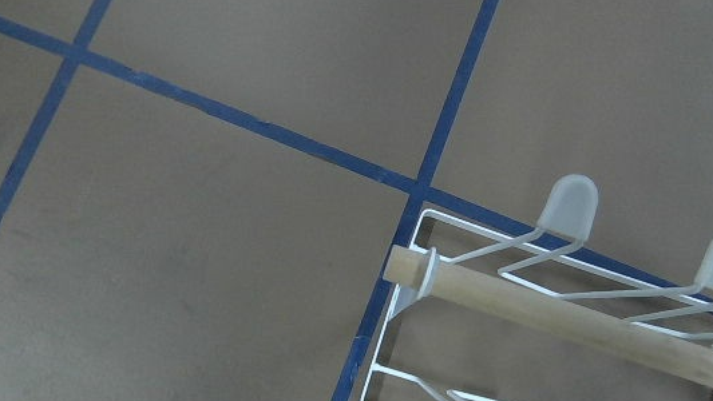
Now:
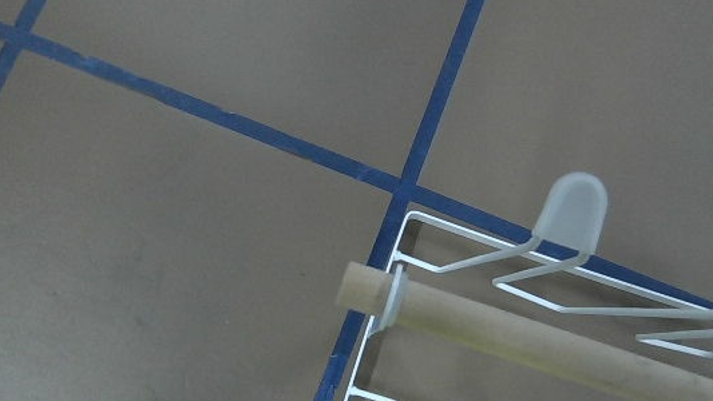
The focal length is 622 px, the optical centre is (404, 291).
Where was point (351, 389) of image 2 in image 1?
[373, 366]
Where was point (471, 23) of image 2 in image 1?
[478, 43]
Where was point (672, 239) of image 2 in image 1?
[655, 235]
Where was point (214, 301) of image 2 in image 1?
[252, 288]
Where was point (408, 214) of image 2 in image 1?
[423, 212]
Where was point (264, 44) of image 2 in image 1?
[295, 61]
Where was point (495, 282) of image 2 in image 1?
[500, 272]
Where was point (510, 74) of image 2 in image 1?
[512, 88]
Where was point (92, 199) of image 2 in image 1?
[144, 198]
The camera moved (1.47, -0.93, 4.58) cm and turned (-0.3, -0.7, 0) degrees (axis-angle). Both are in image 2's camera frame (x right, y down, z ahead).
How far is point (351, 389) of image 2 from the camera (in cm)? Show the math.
In image 1: (373, 366)
Lens distortion: small
With the camera's turn undone = (373, 366) rotated by (0.3, 0.7, 0) degrees = (381, 363)
Parallax in x = 381 - 351 = 30 px
Pixels from centre = 381 - 404 = -23 px
Depth = (focal length · move right - pixels from centre · move ahead) / parallax = (622 · 1.47 - (-23) · 4.58) / 30 = (914.34 - (-105.34)) / 30 = 1019.68 / 30 = 34.0 cm
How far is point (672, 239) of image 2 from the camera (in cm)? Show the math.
In image 1: (655, 235)
Lens distortion: small
With the camera's turn undone = (655, 235) rotated by (0.3, 0.7, 0) degrees = (664, 231)
Parallax in x = 664 - 672 = -8 px, too small to triangulate
Depth by eye ≈ 36.3 cm
